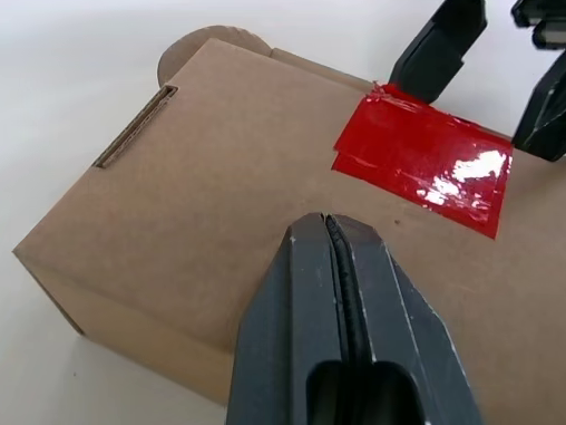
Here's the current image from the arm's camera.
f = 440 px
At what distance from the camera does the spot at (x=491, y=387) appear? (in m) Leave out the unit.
0.087
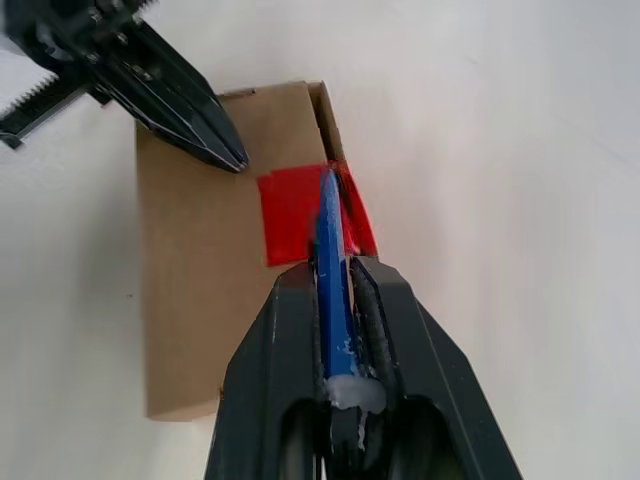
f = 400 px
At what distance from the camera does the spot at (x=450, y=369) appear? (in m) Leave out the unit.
0.061
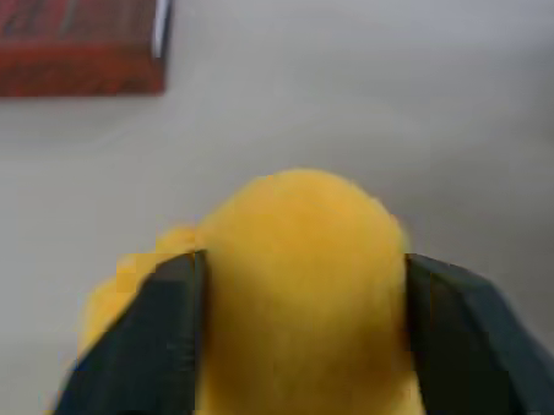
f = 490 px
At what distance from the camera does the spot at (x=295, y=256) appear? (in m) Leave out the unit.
0.086
